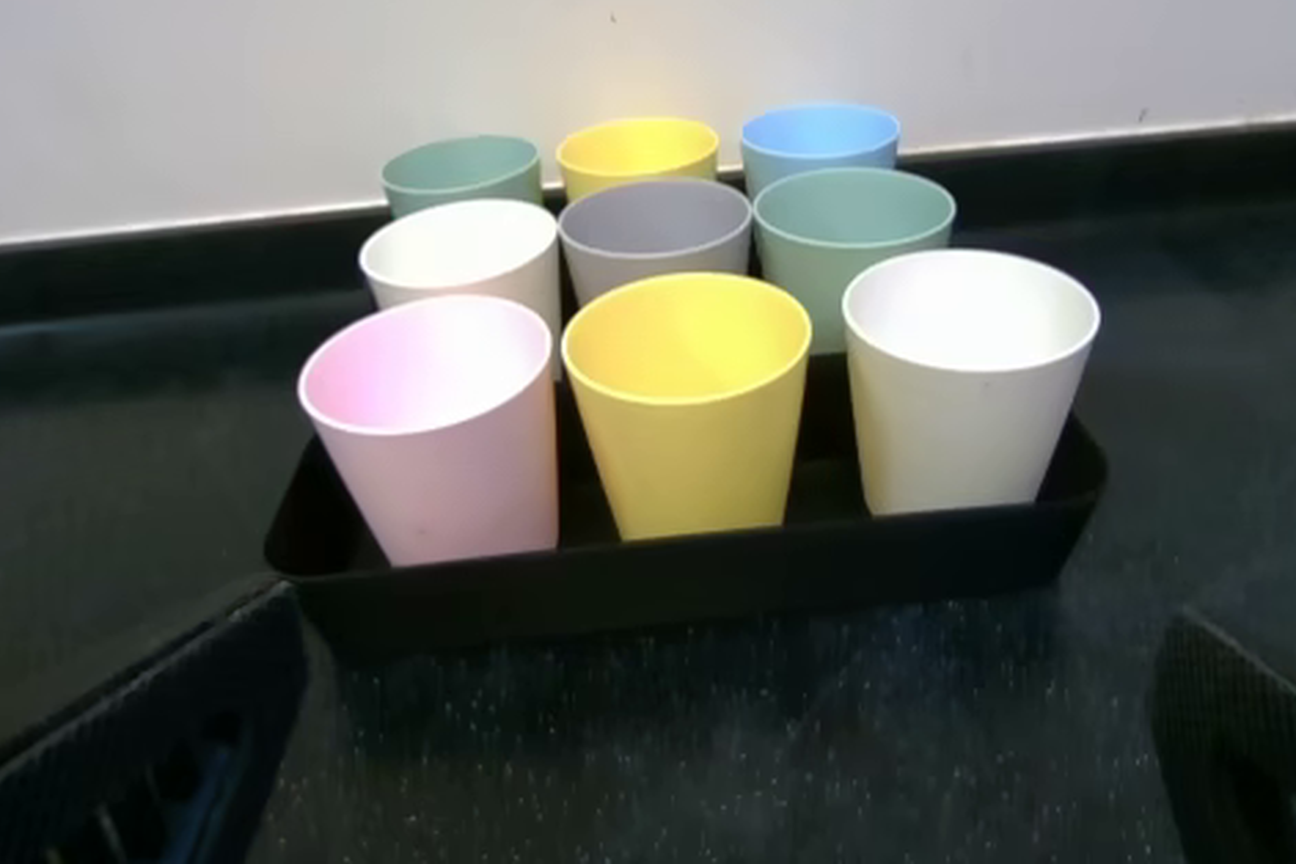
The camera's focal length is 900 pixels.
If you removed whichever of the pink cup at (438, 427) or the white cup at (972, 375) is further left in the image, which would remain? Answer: The white cup.
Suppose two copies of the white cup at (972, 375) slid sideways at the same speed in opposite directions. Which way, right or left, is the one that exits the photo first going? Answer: Right.
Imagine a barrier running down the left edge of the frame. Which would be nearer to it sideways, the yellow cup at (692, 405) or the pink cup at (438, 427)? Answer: The pink cup.
